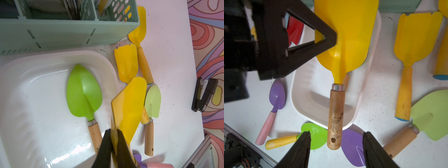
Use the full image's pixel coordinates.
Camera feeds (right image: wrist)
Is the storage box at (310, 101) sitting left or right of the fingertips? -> Left for the storage box at (310, 101).
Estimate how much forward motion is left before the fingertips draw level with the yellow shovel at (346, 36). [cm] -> Around 7.5 cm to go.
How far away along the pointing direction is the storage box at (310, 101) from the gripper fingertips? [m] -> Roughly 0.158 m.
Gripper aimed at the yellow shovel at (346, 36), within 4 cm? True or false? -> False.
